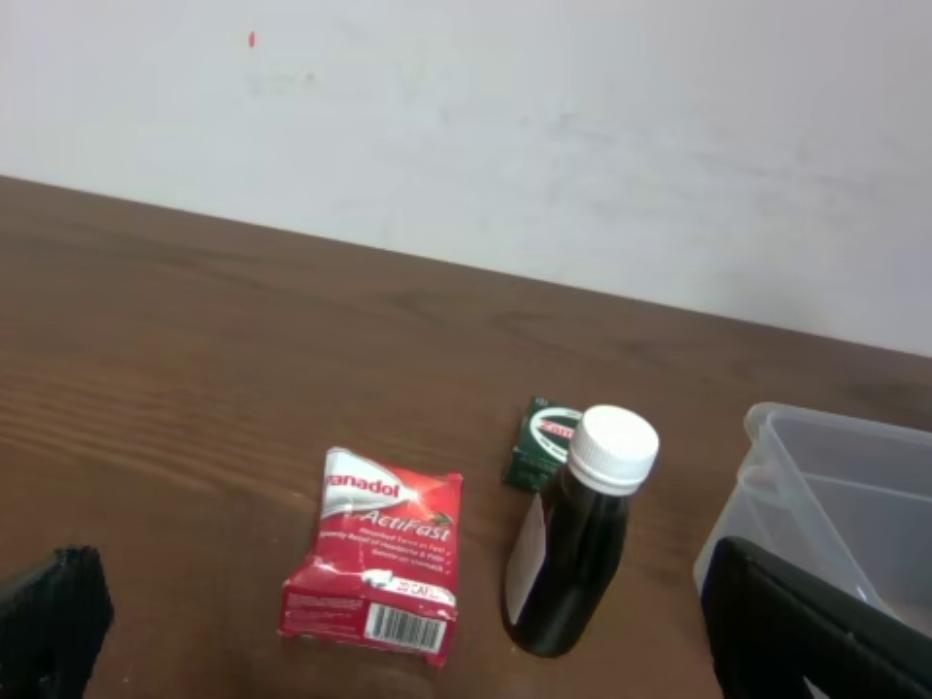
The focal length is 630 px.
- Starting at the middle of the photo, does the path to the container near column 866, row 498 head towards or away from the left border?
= away from
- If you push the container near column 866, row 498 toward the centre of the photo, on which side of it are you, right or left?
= right
